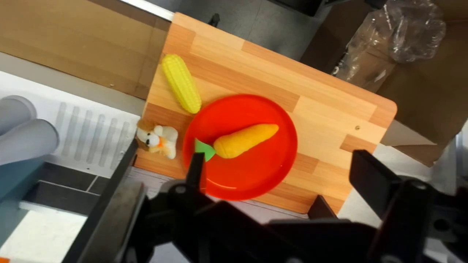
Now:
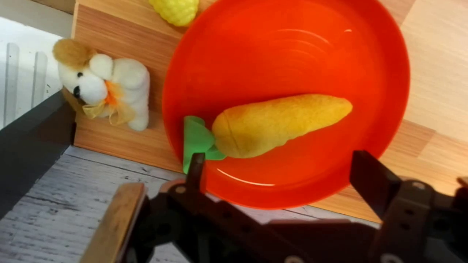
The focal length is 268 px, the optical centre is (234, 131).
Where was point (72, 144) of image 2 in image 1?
[133, 165]
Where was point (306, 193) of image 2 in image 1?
[253, 191]
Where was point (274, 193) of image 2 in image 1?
[237, 192]
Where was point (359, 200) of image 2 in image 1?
[285, 198]
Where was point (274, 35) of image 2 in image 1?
[235, 115]
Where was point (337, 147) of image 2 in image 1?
[268, 168]
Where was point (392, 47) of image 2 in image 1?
[287, 122]
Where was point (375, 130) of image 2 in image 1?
[285, 159]
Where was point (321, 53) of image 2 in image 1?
[257, 123]
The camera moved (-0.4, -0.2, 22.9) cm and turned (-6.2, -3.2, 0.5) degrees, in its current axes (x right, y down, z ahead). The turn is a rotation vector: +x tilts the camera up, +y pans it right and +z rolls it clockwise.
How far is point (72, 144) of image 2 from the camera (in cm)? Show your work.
Same point in image 1: (133, 165)
Lens distortion: small
With the camera's turn undone = (133, 165) rotated by (6.2, 3.2, -0.5) degrees = (151, 136)
Parallax in x = 151 - 72 = 79 px
Pixels from centre = 151 - 234 = -83 px
Depth = (focal length * move right - pixels from centre * move ahead) / parallax = (268 * (-0.4) - (-83) * 22.9) / 79 = (-107.2 - (-1900.7)) / 79 = 1793.5 / 79 = 22.7 cm
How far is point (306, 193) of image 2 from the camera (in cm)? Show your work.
Same point in image 1: (253, 191)
Lens distortion: small
With the camera's turn undone = (253, 191) rotated by (6.2, 3.2, -0.5) degrees = (268, 161)
Parallax in x = 268 - 306 = -38 px
Pixels from centre = 268 - 234 = 34 px
Depth = (focal length * move right - pixels from centre * move ahead) / parallax = (268 * (-0.4) - 34 * 22.9) / (-38) = (-107.2 - 778.6) / (-38) = -885.8 / (-38) = 23.3 cm
